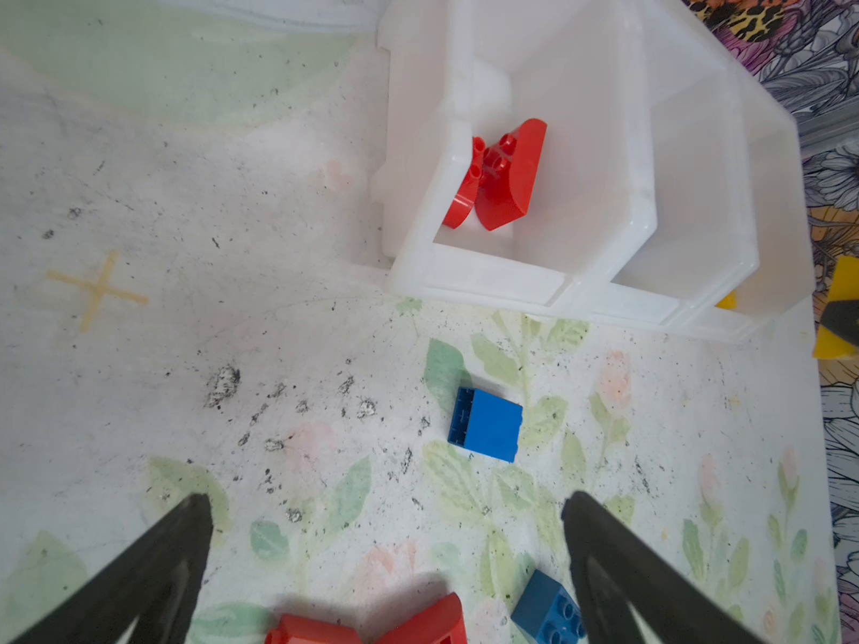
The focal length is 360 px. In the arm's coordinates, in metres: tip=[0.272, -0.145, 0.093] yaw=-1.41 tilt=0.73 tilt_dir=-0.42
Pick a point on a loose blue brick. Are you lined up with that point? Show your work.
Loose blue brick: pixel (485, 424)
Spot straight below the gripper: (313, 447)
Gap right in the picture ≈ 0.093 m
Gap up in the picture ≈ 0.004 m
Picture right, in the arm's axes = (cos(yaw), sin(yaw)) = (cos(-1.41), sin(-1.41)) = (0.160, -0.987)
Picture up, in the arm's axes = (-sin(yaw), cos(yaw)) = (0.987, 0.160)
Move = gap right × picture right + gap up × picture up = 0.093 × (0.160, -0.987) + 0.004 × (0.987, 0.160) = (0.019, -0.091) m
Goal = tip + move = (0.272, -0.145) + (0.019, -0.091) = (0.291, -0.236) m
Length of the move = √(0.019² + (-0.091)²) = 0.093 m
Lined up (within 0.02 m)? 0.093 ≥ 0.02, so no
